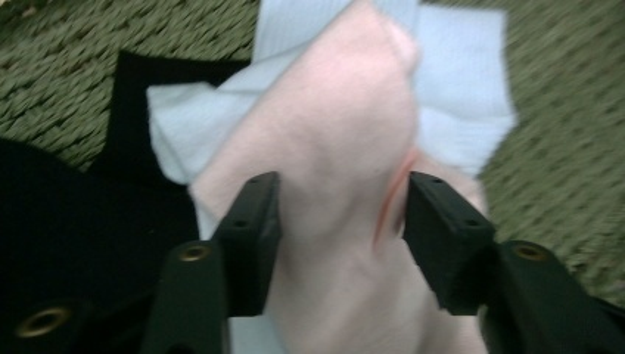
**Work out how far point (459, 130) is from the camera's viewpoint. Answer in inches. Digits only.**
5.1

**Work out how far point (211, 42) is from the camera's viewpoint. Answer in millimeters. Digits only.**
141

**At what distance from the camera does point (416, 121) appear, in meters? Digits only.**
0.094

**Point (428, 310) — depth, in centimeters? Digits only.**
9.8

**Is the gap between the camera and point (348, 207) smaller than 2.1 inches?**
No.

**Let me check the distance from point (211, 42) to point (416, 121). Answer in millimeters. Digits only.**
99

